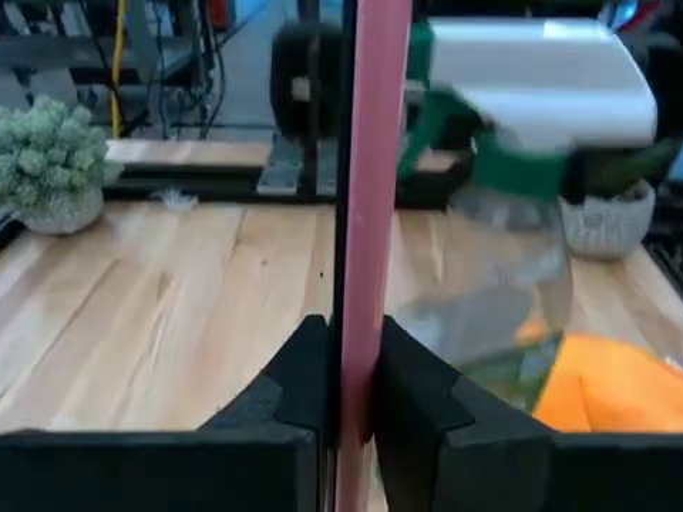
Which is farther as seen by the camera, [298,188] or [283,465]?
[298,188]

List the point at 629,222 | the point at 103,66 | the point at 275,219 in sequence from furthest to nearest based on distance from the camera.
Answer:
the point at 103,66
the point at 275,219
the point at 629,222

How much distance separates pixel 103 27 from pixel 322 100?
9.442ft

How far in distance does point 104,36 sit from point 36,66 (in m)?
0.404

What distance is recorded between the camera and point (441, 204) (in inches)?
22.94

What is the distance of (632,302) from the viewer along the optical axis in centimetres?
45.9

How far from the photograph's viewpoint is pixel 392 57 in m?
0.066

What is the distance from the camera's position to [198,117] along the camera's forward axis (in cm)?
272.5

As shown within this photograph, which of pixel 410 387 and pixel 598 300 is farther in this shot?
pixel 598 300

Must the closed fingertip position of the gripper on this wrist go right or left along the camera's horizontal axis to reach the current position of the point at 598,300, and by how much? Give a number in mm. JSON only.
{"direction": "right", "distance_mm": 244}

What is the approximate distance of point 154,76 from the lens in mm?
2299

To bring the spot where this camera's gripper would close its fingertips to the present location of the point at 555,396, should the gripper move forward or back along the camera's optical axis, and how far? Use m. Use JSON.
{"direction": "forward", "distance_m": 0.212}

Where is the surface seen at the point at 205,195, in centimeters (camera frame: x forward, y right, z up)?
(58.1, -17.5, 7.7)

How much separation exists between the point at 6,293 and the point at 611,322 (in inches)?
23.18

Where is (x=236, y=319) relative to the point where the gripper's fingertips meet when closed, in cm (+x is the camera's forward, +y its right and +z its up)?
(31.5, -10.0, -3.9)

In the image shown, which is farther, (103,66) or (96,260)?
(103,66)

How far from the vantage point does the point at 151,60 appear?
2.222 m

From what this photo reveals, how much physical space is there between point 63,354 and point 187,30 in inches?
105.69

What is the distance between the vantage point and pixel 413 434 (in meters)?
0.072

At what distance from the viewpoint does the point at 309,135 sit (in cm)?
25.4

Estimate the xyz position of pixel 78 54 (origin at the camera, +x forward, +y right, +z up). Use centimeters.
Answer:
(239.2, -142.4, 109.2)

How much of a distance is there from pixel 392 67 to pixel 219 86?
10.910 ft

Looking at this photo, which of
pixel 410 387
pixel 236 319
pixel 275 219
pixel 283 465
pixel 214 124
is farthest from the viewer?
pixel 214 124

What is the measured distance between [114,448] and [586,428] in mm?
336

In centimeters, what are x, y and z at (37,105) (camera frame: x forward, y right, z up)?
(47.9, -33.3, 16.5)

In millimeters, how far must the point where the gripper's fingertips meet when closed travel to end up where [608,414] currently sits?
277

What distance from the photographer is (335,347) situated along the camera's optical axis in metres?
0.084
